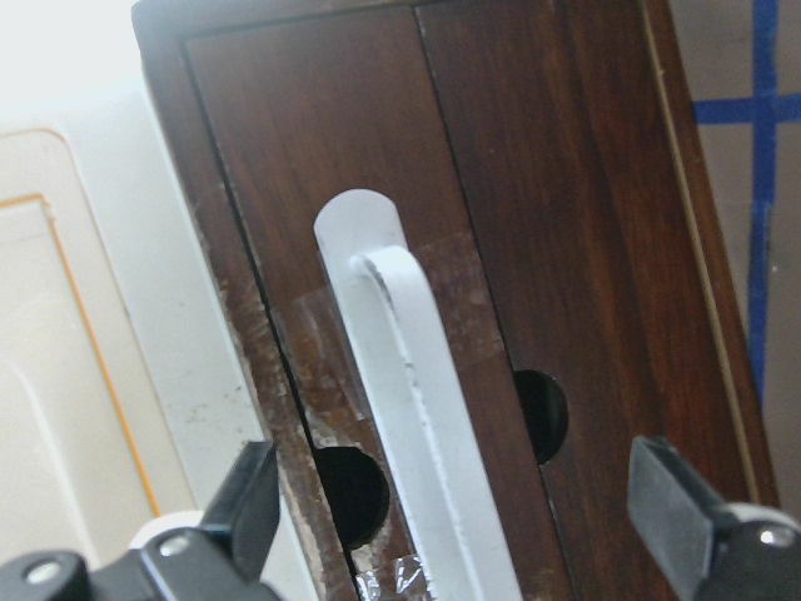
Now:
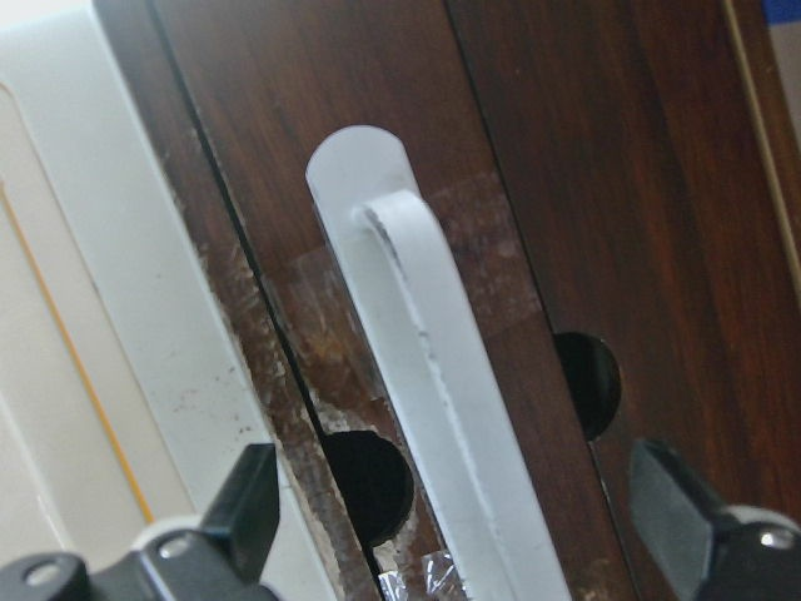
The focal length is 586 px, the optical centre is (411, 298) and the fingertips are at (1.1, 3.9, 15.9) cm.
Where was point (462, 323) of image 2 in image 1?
[441, 358]
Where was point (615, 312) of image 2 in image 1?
[564, 355]
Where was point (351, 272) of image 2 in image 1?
[347, 310]
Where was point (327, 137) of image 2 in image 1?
[333, 197]
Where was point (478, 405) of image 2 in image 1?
[452, 426]
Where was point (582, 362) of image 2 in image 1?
[535, 397]
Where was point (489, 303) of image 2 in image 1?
[461, 342]
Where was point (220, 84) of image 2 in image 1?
[247, 147]
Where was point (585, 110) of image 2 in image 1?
[545, 185]
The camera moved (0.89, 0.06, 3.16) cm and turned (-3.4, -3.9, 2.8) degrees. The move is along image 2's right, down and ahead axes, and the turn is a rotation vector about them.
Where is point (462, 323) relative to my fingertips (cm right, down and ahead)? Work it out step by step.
Match in image 1: (441, 358)
Lens distortion: small
Corrected for the turn = (441, 358) rotated by (3.4, 3.9, -2.8) degrees = (483, 321)
Parallax in x = 483 - 462 = 21 px
Pixels from centre = 483 - 411 = 72 px
Depth = (focal length * move right - pixels from centre * move ahead) / parallax = (586 * 0.89 - 72 * 3.16) / 21 = (521.54 - 227.52) / 21 = 294.02 / 21 = 14.0 cm
Right of the camera = (x - centre x) * depth / focal length = (462 - 411) * 14.0 / 586 = 1.2 cm
Down from the camera = (y - centre y) * depth / focal length = (323 - 298) * 14.0 / 586 = 0.6 cm
From the fingertips = (right, down, depth) - fingertips = (1.2, 0.6, 14.0) - (1.1, 3.9, 15.9) = (0.1, -3.3, -1.9) cm
Would closing now pinch that exact spot? no
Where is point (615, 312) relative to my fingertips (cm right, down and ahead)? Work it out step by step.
Match in image 1: (564, 355)
Lens distortion: small
Corrected for the turn = (564, 355) rotated by (3.4, 3.9, -2.8) degrees = (609, 312)
Parallax in x = 609 - 615 = -6 px, too small to triangulate
Estimated depth: about 19.5 cm
Right of the camera = (x - centre x) * depth / focal length = (615 - 411) * 19.5 / 586 = 6.8 cm
Down from the camera = (y - centre y) * depth / focal length = (312 - 298) * 19.5 / 586 = 0.5 cm
From the fingertips = (right, down, depth) - fingertips = (6.8, 0.5, 19.5) - (1.1, 3.9, 15.9) = (5.7, -3.4, 3.6) cm
Would closing now pinch that exact spot? no
